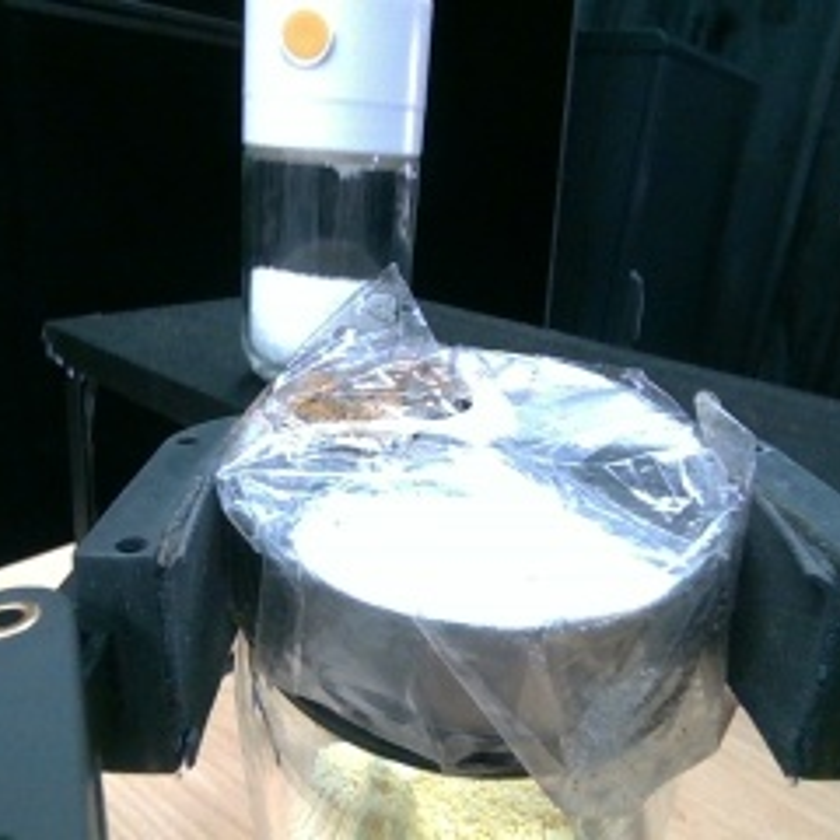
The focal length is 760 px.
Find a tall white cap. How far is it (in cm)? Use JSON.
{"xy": [337, 50], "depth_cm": 22.0}
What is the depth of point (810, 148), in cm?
182.6
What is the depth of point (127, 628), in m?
0.07
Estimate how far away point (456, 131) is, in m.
1.44
